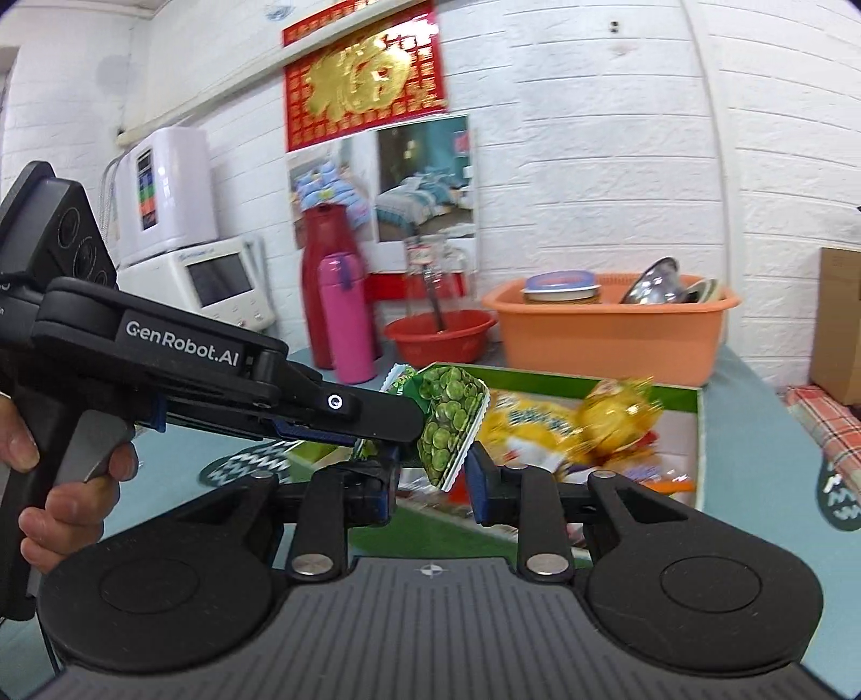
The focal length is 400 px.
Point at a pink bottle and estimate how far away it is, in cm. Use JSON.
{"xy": [342, 278], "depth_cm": 55.9}
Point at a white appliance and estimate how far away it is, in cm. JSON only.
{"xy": [166, 210], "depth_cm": 66.1}
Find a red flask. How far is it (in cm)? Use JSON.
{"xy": [327, 234], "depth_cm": 64.2}
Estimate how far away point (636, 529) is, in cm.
6.2
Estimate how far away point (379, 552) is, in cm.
24.6
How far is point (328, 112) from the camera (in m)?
0.684
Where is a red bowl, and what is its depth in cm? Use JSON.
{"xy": [461, 341], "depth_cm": 59.2}
